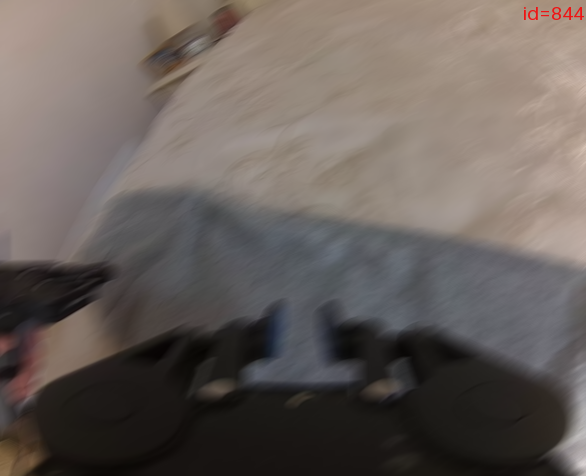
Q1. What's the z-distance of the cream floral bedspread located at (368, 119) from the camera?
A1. About 29.0 centimetres

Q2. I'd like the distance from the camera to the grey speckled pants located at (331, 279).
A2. About 20.9 centimetres

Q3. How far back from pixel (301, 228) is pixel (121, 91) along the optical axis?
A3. About 87.2 centimetres

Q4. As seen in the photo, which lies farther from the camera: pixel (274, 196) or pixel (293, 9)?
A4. Pixel (293, 9)

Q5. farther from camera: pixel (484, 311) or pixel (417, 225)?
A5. Pixel (417, 225)

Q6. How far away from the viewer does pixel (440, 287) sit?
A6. About 17.5 centimetres

